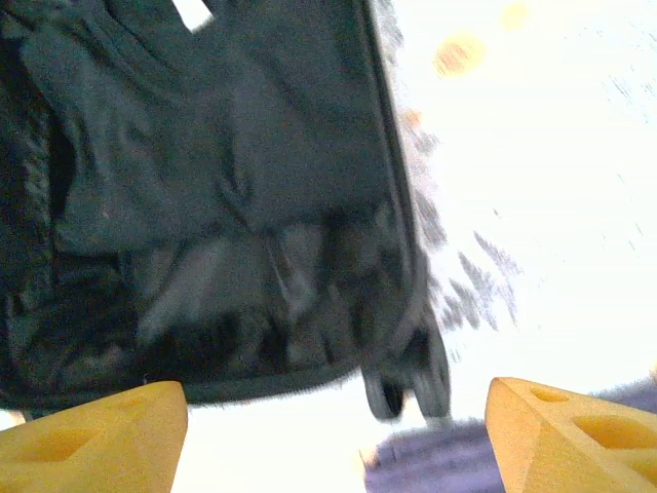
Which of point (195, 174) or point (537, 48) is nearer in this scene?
point (537, 48)

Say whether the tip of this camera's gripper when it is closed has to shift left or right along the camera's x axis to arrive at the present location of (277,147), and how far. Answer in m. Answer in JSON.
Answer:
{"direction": "left", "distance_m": 0.037}

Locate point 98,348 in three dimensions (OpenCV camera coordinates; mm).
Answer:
(-176, 77, 299)

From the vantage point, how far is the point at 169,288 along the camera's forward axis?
0.322 m

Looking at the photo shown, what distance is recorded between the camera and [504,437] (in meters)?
0.086

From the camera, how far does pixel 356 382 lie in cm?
30.1

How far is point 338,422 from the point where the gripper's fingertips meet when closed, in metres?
0.235

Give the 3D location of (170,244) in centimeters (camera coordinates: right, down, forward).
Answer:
(-12.8, -0.1, 32.0)

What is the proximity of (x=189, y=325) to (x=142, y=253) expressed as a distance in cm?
7.2

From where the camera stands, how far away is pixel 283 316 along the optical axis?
10.67 inches

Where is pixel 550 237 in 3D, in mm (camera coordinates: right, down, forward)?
(140, -5, 255)

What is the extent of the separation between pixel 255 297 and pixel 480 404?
0.175 m

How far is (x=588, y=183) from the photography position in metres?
0.248

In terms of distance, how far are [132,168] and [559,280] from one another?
0.322 metres

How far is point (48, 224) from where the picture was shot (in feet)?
1.073

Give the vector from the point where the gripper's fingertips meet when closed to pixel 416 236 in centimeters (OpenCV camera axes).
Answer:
(3.5, -4.0, 7.9)

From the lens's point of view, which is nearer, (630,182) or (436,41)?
(630,182)

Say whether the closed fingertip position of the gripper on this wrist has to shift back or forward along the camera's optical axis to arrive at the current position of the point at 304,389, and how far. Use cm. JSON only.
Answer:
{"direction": "forward", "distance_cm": 9.4}

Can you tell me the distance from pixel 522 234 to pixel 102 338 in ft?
1.042

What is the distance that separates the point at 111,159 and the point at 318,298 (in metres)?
0.213

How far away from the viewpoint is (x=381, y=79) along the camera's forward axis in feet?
0.589

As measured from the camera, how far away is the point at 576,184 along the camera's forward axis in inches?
9.85

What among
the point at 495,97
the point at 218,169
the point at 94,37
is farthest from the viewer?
the point at 94,37

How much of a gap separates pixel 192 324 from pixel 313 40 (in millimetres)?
222

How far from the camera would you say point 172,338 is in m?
0.308

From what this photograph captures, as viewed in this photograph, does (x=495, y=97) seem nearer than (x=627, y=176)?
No

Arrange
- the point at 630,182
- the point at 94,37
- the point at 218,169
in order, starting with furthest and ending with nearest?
the point at 94,37, the point at 218,169, the point at 630,182
